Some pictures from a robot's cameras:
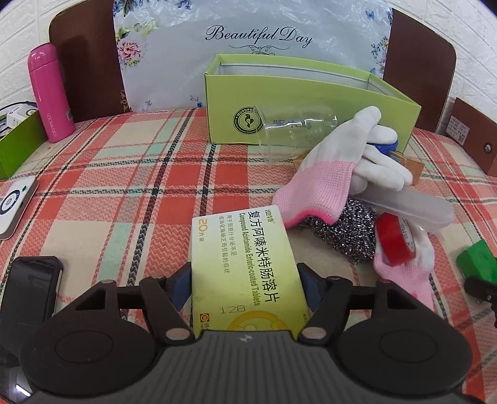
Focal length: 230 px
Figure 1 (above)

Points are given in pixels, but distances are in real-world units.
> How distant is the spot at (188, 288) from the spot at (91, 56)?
approx. 43.5 cm
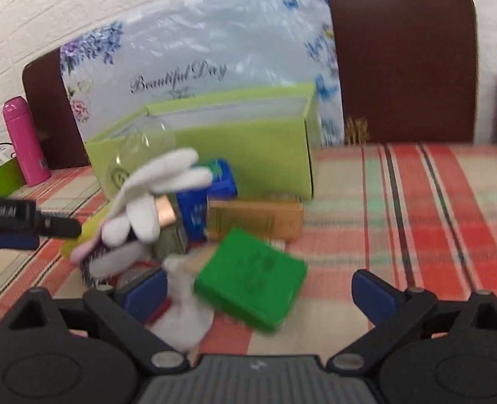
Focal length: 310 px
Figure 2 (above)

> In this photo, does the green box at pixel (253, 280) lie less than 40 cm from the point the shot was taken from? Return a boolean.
true
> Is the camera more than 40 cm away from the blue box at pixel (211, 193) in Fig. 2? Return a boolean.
false
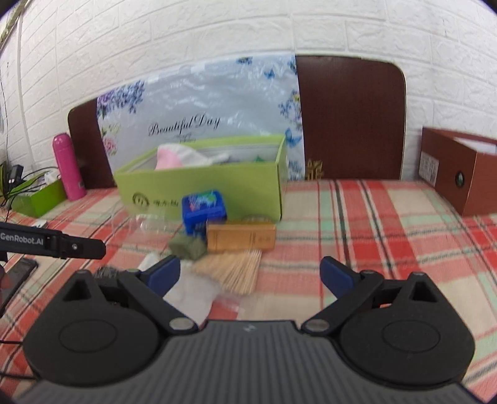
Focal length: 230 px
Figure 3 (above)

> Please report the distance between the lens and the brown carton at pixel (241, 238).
approx. 26.2 cm
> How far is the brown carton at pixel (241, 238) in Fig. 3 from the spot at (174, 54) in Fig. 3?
approx. 40.6 cm
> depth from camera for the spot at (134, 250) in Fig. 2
approx. 19.7 cm
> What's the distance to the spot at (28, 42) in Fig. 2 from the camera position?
approx. 48.2 cm
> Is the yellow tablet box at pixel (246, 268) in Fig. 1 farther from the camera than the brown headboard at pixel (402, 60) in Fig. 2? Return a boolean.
false
